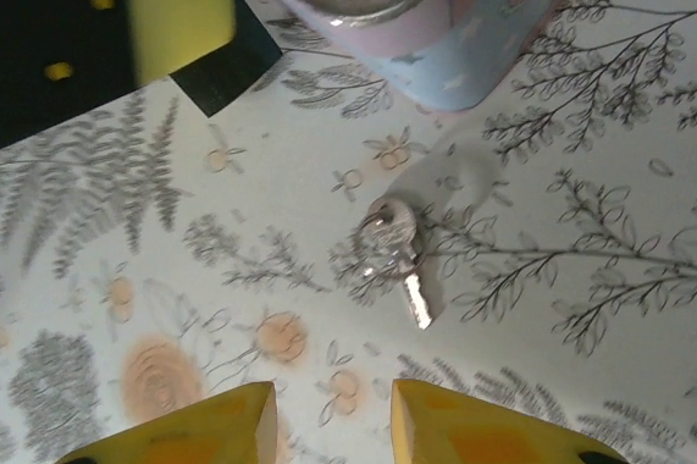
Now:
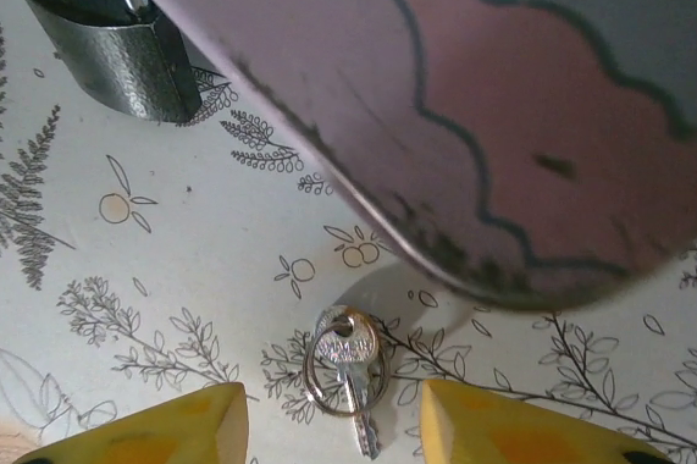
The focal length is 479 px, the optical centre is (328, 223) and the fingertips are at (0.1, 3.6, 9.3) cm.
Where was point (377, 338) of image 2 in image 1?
[415, 222]
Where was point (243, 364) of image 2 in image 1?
[316, 263]
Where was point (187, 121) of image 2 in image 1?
[259, 86]
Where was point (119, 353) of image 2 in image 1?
[227, 270]
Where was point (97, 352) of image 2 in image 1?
[212, 271]
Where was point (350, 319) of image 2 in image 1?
[392, 210]
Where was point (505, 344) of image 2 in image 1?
[526, 210]
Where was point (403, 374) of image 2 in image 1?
[442, 250]
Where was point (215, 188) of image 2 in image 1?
[283, 130]
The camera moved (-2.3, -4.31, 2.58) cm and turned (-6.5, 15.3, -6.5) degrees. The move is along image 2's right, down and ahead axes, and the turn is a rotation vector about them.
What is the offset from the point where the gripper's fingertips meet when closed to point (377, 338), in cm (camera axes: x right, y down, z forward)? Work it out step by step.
Match in image 1: (415, 222)
Lens distortion: small
Corrected for the turn = (415, 222) rotated by (6.5, -15.3, 6.5) degrees = (289, 170)
Parallax in y = 170 - 338 = -168 px
Pixels from centre = 170 - 223 = -53 px
Depth = (focal length · move down - pixels from centre · move ahead) / parallax = (479 · (-4.31) - (-53) · 2.58) / (-168) = (-2064.49 - (-136.74)) / (-168) = -1927.75 / (-168) = 11.5 cm
Right of the camera = (x - centre x) · depth / focal length = (377 - 328) · 11.5 / 479 = 1.2 cm
Down from the camera = (y - centre y) · depth / focal length = (338 - 223) · 11.5 / 479 = 2.8 cm
From the fingertips = (right, down, depth) - fingertips = (1.2, 2.8, 11.5) - (0.1, 3.6, 9.3) = (1.1, -0.8, 2.2) cm
Between the fingers? no
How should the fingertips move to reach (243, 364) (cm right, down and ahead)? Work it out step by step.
Match in image 1: (316, 263)
Lens distortion: small
Corrected for the turn = (316, 263) rotated by (6.5, -15.3, 6.5) degrees = (183, 200)
Parallax in y = 200 - 364 = -164 px
Pixels from centre = 200 - 223 = -23 px
Depth = (focal length · move down - pixels from centre · move ahead) / parallax = (479 · (-4.31) - (-23) · 2.58) / (-164) = (-2064.49 - (-59.34)) / (-164) = -2005.15 / (-164) = 12.2 cm
Right of the camera = (x - centre x) · depth / focal length = (243 - 328) · 12.2 / 479 = -2.2 cm
Down from the camera = (y - centre y) · depth / focal length = (364 - 223) · 12.2 / 479 = 3.6 cm
From the fingertips = (right, down, depth) - fingertips = (-2.2, 3.6, 12.2) - (0.1, 3.6, 9.3) = (-2.3, 0.0, 2.9) cm
Between the fingers? no
